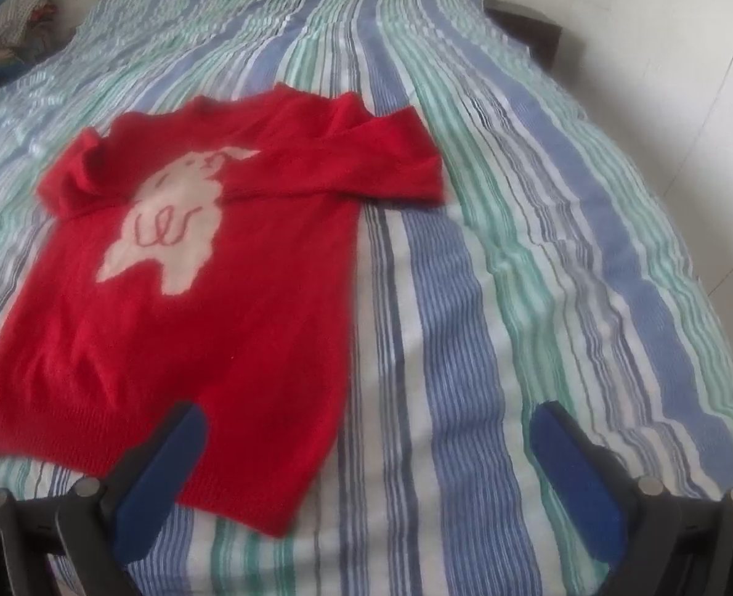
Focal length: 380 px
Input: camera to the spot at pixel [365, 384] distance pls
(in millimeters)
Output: 247 mm
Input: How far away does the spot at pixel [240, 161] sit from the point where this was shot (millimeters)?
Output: 373 mm
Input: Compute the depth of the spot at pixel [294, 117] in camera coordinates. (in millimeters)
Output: 412 mm
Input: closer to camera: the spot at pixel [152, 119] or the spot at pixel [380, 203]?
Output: the spot at pixel [380, 203]
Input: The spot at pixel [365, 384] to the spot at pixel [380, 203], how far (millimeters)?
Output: 180 mm
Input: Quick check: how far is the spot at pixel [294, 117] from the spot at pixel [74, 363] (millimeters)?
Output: 354 mm
